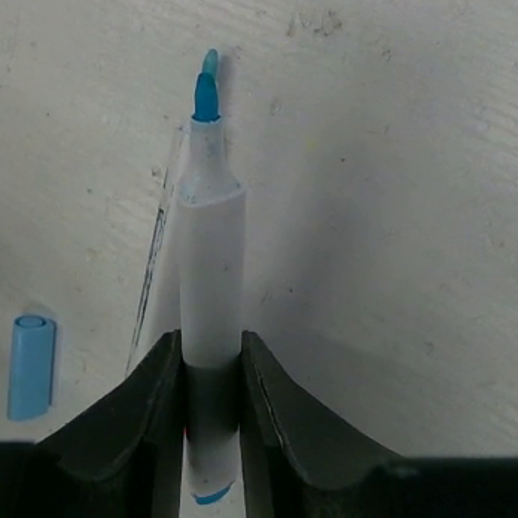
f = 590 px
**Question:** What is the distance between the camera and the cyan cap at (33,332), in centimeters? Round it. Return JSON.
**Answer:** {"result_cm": 17}

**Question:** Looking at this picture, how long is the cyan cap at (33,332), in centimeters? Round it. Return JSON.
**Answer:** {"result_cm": 3}

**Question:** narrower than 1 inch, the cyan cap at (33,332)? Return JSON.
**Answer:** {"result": true}

